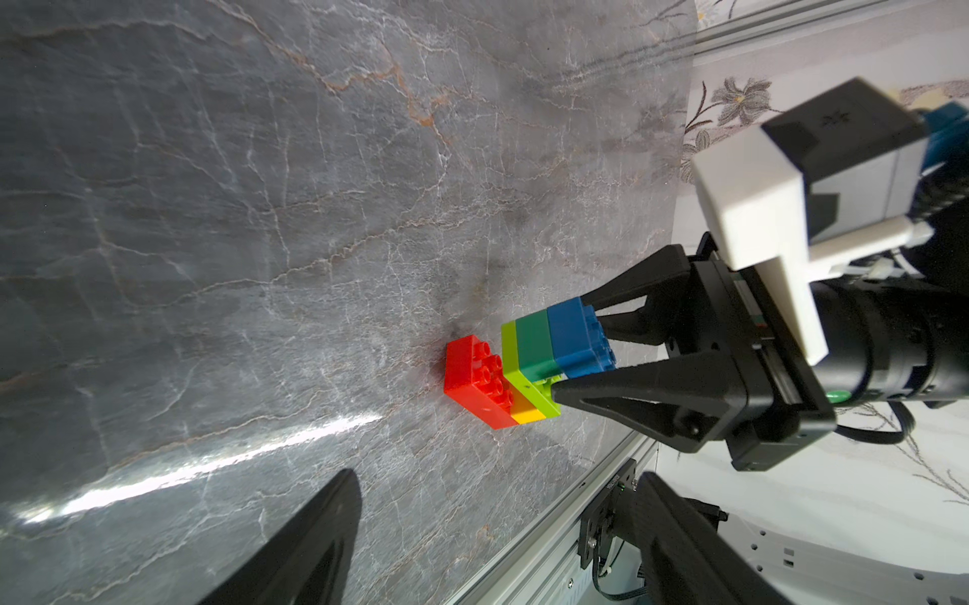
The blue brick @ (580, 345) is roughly 27 millimetres across.
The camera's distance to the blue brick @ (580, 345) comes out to 171 millimetres.
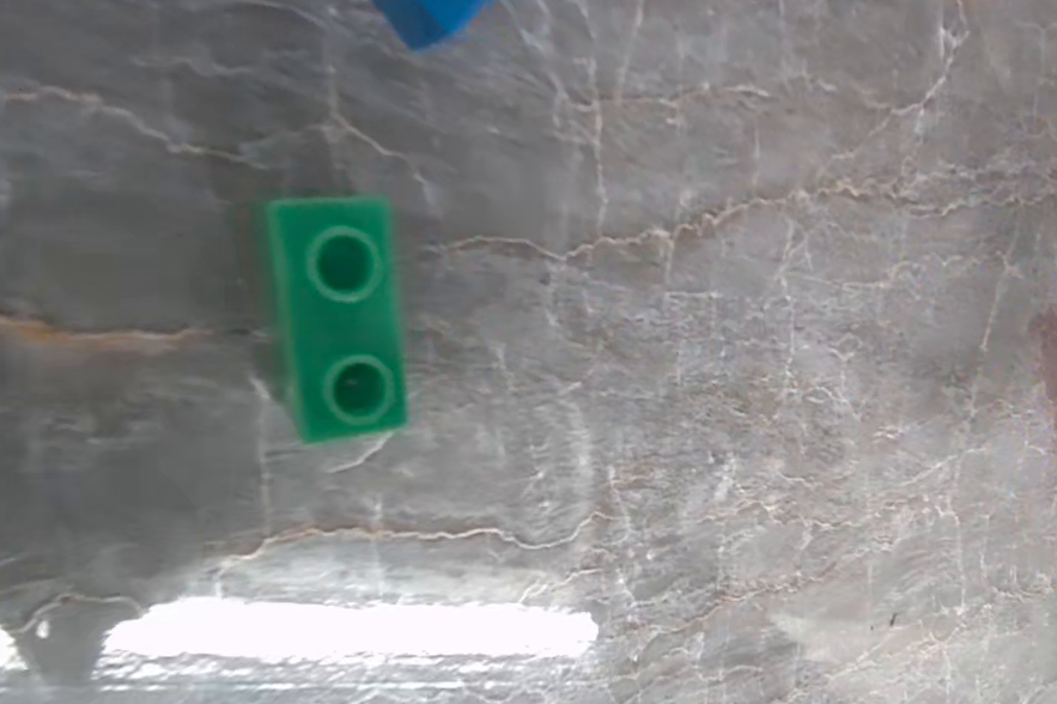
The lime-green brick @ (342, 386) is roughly 16 millimetres across.
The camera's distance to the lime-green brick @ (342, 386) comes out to 114 millimetres.
